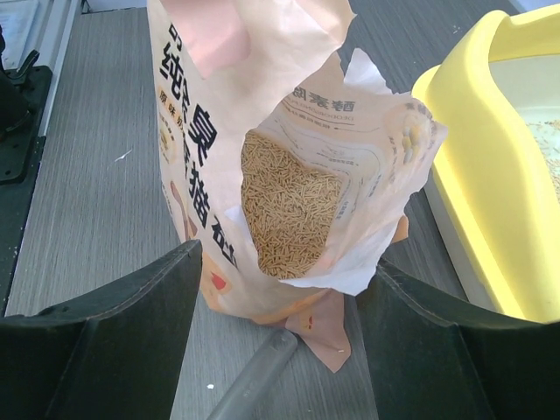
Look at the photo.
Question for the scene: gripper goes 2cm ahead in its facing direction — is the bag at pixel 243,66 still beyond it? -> yes
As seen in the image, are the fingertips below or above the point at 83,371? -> above
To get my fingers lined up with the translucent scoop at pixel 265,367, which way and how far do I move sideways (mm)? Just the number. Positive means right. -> -11
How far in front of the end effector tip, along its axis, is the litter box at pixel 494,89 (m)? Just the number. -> 0.148
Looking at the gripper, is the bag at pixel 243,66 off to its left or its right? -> left
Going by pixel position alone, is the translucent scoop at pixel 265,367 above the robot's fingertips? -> no
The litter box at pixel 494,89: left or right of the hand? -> right
